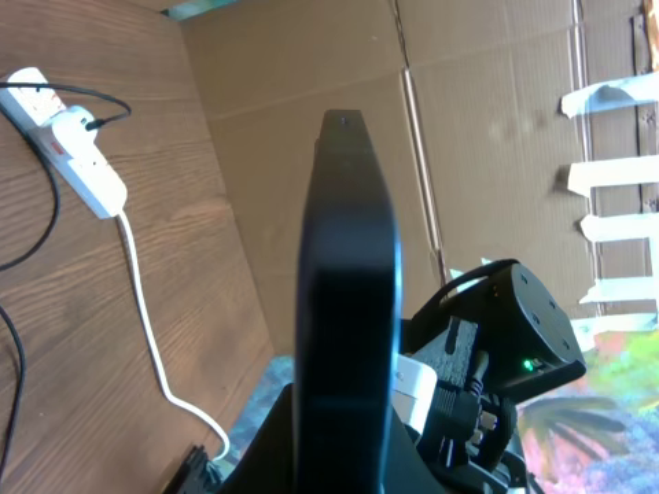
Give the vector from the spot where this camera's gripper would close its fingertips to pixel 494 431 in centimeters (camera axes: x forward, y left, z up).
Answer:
(16.2, -9.9, -7.2)

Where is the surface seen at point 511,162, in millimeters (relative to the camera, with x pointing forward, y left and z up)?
(895, -360, 167)

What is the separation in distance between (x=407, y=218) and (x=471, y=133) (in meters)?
0.213

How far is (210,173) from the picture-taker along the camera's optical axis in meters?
0.956

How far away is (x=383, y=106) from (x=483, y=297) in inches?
28.94

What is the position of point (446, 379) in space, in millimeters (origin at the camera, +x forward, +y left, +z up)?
(161, -42, -47)

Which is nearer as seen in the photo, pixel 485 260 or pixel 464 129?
pixel 464 129

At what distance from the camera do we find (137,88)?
0.749m

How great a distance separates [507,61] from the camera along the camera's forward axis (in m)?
0.842

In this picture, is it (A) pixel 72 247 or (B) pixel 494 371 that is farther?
(A) pixel 72 247

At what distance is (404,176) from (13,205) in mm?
690

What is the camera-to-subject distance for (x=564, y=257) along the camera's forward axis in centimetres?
93.3

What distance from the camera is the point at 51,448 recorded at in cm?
48.3

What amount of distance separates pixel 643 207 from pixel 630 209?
21 mm

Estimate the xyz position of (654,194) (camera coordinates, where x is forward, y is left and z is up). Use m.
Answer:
(0.870, -0.623, 0.101)

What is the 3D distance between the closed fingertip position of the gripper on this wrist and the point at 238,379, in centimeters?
88.1

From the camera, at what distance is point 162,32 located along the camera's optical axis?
85.9 centimetres

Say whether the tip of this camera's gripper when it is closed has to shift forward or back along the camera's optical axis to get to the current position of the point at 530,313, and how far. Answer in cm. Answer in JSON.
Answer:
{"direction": "forward", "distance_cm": 12.8}

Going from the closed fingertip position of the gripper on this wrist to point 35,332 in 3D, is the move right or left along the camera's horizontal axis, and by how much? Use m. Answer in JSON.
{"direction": "left", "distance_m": 0.328}

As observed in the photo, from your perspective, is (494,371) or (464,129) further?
(464,129)

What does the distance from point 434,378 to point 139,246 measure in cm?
63.3

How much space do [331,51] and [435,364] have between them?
33.24 inches

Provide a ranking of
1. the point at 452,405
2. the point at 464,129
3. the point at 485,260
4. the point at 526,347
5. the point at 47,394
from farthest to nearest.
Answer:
the point at 485,260
the point at 464,129
the point at 47,394
the point at 526,347
the point at 452,405

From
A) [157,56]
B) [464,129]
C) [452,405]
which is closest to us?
[452,405]

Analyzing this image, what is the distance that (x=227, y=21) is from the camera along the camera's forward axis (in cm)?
90.9

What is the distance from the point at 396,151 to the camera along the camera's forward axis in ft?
3.039

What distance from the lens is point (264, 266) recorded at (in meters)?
1.067
